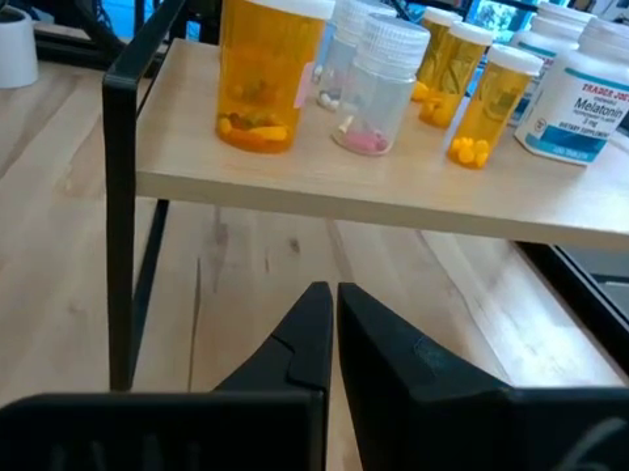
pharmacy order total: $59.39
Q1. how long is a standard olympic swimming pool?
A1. an olympic swimming pool is 50 meters long.

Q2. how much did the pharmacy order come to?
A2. the pharmacy order came to $59.39.

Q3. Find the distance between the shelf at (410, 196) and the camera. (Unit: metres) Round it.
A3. Around 0.19 m

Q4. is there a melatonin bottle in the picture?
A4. yes, there's a white bottle labeled melatonin on the right.

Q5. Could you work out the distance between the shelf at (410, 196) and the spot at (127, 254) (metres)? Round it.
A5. Around 0.13 m

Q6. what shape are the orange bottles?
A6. they're cylinders with round white caps.

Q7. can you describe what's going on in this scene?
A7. a black gripper is pointed at a small wooden shelf with a black metal frame, standing on a wooden surface. several pill bottles sit on top of the shelf, some orange, some clear and some white.

